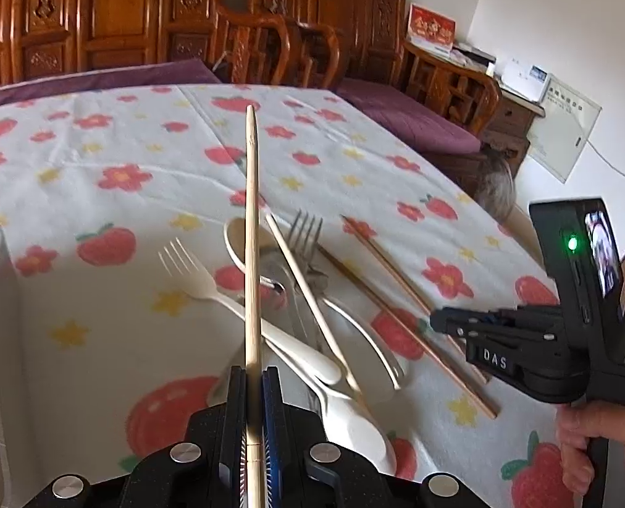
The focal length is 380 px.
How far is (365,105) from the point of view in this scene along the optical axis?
1023mm

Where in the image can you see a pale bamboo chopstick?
[251,247]

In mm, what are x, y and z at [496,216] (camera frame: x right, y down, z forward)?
(904, -193, 1703)

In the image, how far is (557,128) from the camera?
4.708 ft

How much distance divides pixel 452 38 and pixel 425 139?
37.14 inches

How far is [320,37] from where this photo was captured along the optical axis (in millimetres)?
870

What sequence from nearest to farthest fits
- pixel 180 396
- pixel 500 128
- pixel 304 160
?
pixel 180 396, pixel 304 160, pixel 500 128

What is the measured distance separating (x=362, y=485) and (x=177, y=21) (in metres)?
1.333

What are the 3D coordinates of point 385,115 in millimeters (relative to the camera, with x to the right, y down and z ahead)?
(212, -388, 1009)

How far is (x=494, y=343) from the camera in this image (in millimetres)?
202

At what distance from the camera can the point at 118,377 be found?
0.192m

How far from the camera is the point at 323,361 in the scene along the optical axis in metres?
0.220

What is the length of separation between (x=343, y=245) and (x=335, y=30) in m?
0.686

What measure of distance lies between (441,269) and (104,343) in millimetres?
303

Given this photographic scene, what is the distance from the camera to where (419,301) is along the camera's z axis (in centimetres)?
31.4

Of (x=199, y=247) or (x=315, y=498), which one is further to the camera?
(x=199, y=247)

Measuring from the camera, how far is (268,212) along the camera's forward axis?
0.353 m

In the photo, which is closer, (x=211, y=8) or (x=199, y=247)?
(x=199, y=247)
